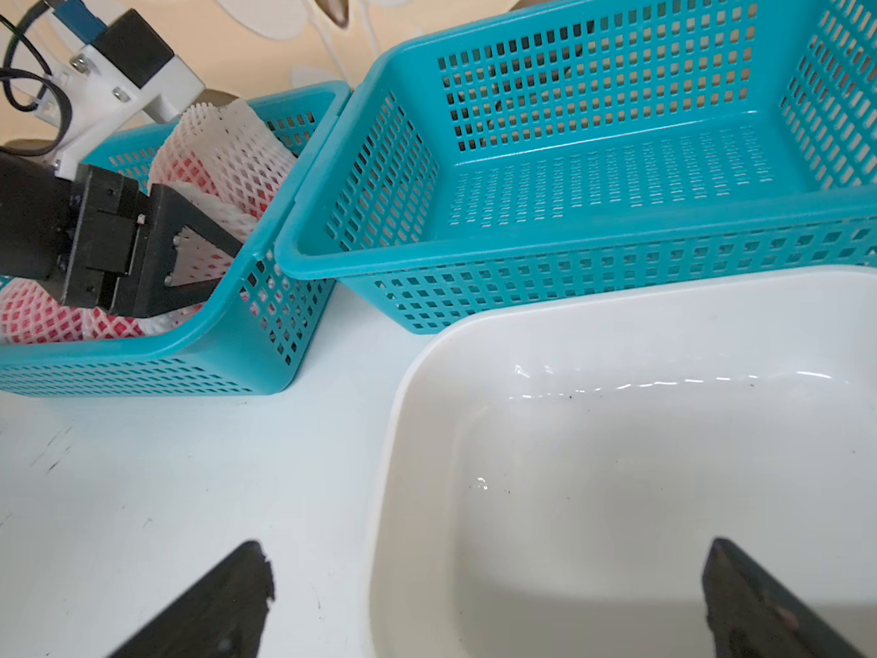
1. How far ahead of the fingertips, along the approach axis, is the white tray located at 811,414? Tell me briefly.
It's 11cm.
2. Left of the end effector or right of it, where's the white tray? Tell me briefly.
My answer: right.
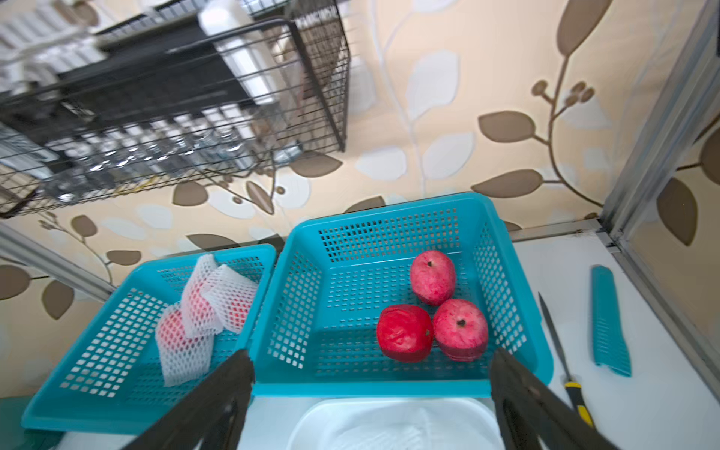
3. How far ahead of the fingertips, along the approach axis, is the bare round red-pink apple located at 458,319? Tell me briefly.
It's 17cm.
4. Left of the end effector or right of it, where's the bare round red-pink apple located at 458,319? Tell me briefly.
My answer: right.
